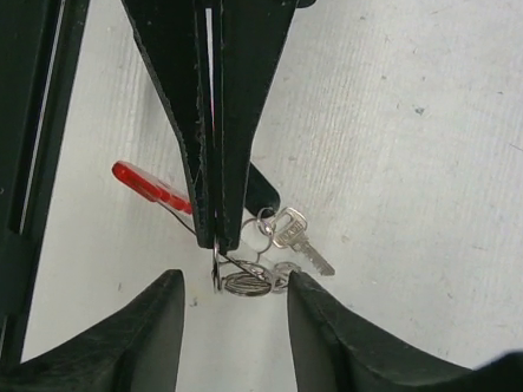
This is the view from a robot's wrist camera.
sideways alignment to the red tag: Left by 2.3 inches
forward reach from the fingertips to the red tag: 5.1 inches
